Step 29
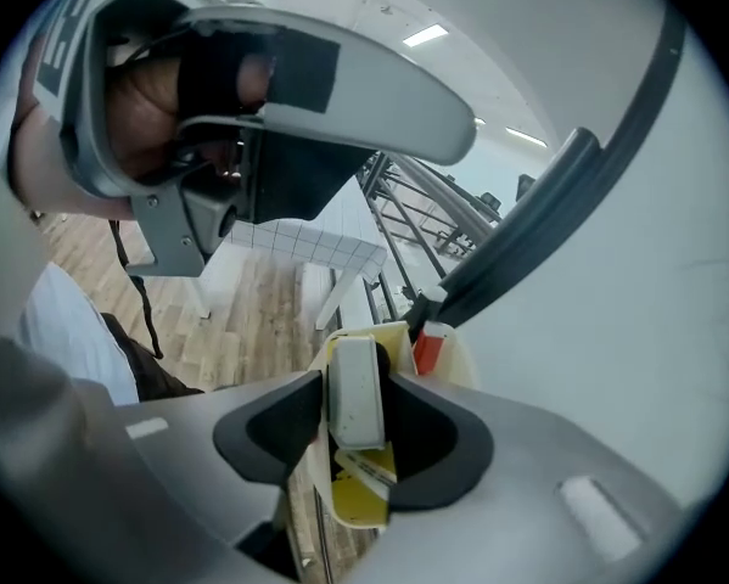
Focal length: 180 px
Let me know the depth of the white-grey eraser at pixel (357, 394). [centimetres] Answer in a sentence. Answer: The z-distance from the camera to the white-grey eraser at pixel (357, 394) is 9.7 cm.
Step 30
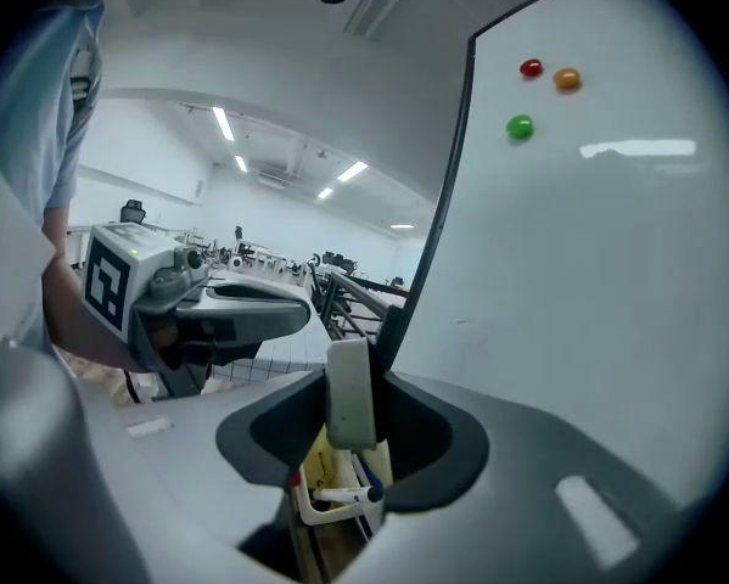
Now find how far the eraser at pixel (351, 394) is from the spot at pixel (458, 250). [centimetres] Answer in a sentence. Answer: In the real scene, the spot at pixel (458, 250) and the eraser at pixel (351, 394) are separated by 17.0 cm, point to point.
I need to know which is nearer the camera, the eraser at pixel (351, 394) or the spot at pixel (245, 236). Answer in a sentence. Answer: Of the eraser at pixel (351, 394) and the spot at pixel (245, 236), the lower depth value goes to the eraser at pixel (351, 394).
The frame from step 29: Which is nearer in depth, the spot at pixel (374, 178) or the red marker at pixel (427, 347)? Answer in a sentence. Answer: Of the spot at pixel (374, 178) and the red marker at pixel (427, 347), the camera is closer to the red marker at pixel (427, 347).
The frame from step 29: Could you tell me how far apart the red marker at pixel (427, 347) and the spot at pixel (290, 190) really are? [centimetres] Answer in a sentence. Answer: The Euclidean distance from the red marker at pixel (427, 347) to the spot at pixel (290, 190) measures 13.0 cm.
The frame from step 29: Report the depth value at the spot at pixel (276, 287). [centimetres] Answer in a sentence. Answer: The estimated depth of the spot at pixel (276, 287) from the camera is 121.8 cm.
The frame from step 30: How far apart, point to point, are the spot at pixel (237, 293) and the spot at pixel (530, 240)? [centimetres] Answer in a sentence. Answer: From the spot at pixel (237, 293) to the spot at pixel (530, 240) it is 25.7 cm.
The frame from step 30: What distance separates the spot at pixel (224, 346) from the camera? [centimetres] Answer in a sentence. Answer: The spot at pixel (224, 346) has a depth from the camera of 11.6 cm.
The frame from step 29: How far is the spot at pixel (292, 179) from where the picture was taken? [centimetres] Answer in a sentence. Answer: Relative to the camera, the spot at pixel (292, 179) sits at a depth of 8.2 cm.
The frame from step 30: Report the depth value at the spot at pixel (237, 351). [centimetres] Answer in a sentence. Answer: The range from the camera to the spot at pixel (237, 351) is 16.2 cm.
